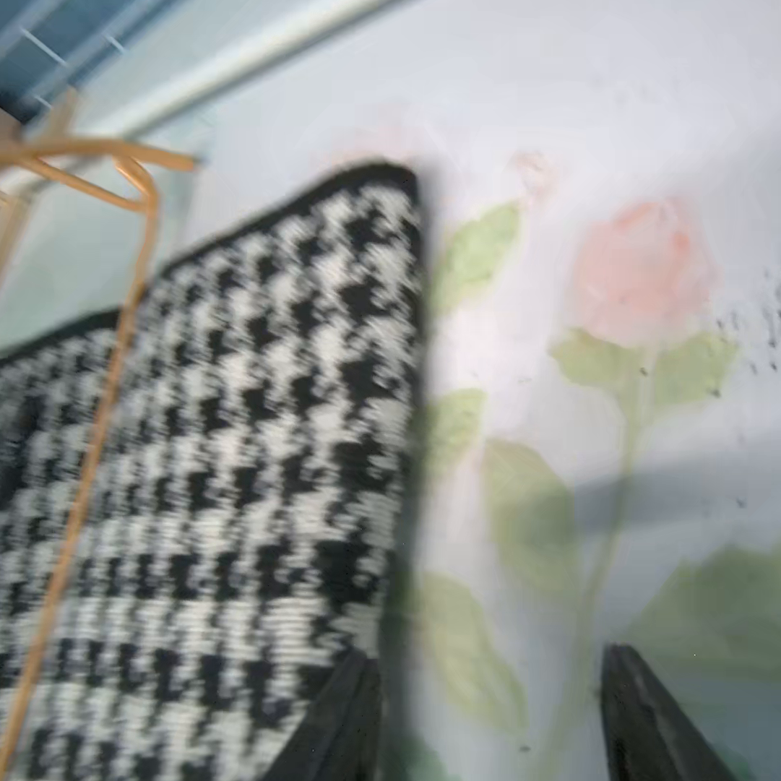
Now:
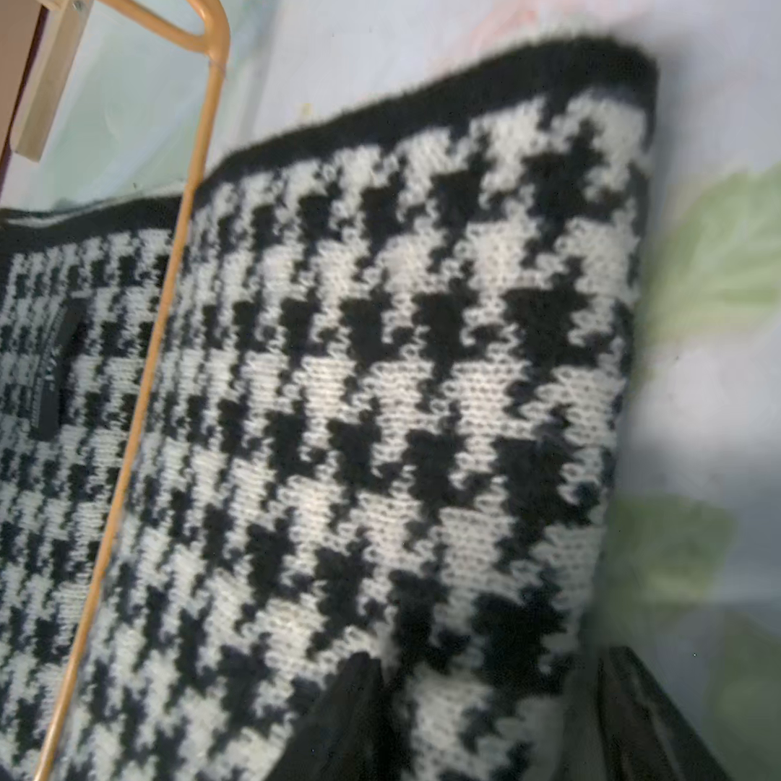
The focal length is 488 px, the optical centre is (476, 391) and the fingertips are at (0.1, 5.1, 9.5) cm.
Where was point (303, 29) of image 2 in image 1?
[215, 191]
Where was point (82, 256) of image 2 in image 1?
[35, 364]
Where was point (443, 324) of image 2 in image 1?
[311, 316]
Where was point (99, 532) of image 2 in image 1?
[53, 564]
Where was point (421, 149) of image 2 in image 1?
[286, 228]
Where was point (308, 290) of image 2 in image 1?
[222, 321]
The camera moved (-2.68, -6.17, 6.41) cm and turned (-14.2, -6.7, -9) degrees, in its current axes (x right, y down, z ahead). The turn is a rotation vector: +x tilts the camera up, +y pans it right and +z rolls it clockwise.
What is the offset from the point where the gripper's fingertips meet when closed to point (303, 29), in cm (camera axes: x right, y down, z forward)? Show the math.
Match in image 1: (215, 191)
Lens distortion: small, but non-square pixels can throw off triangulation
Depth by eye ≈ 21.1 cm
Right of the camera ≈ -7.5 cm
Down from the camera ≈ -14.6 cm
Offset = (right, down, depth) − fingertips = (-7.5, -14.6, 21.1) − (0.1, 5.1, 9.5) = (-7.6, -19.7, 11.6) cm
Would closing now pinch that exact spot? no
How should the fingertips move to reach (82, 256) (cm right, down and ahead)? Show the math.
Match in image 1: (35, 364)
Lens distortion: small, but non-square pixels can throw off triangulation
Depth by eye ≈ 22.0 cm
Right of the camera ≈ -17.9 cm
Down from the camera ≈ -5.7 cm
Offset = (right, down, depth) − fingertips = (-17.9, -5.7, 22.0) − (0.1, 5.1, 9.5) = (-18.0, -10.8, 12.5) cm
Would closing now pinch that exact spot? no
